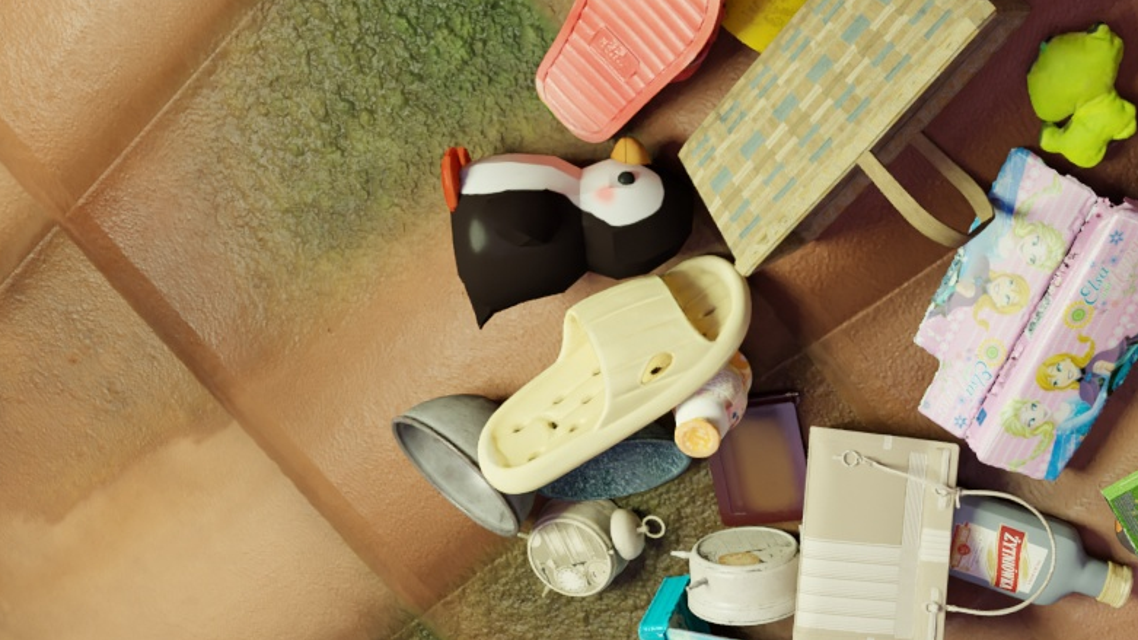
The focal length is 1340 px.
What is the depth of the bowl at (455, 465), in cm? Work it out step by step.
Edges: (447, 395), (505, 537)
Physical span ≈ 13.3 cm
Span in pixels = √((505 - 447)² + (537 - 395)²) = 153 px
Depth = focal length × physical span / span in pixels = 1340 × 13.3 / 153 = 116.5 cm
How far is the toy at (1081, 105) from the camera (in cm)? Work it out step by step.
Edges: (1067, 32), (1097, 165)
Physical span ≈ 9.7 cm
Span in pixels = √((1097 - 1067)² + (165 - 32)²) = 136 px
Depth = focal length × physical span / span in pixels = 1340 × 9.7 / 136 = 95.6 cm
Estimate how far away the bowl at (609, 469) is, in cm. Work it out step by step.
Edges: (546, 497), (667, 427)
Physical span ≈ 11.9 cm
Span in pixels = √((667 - 546)² + (497 - 427)²) = 140 px
Depth = focal length × physical span / span in pixels = 1340 × 11.9 / 140 = 113.9 cm
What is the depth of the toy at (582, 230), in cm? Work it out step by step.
Edges: (450, 225), (693, 225)
Physical span ≈ 18.8 cm
Span in pixels = 693 - 450 = 243 px
Depth = focal length × physical span / span in pixels = 1340 × 18.8 / 243 = 103.7 cm
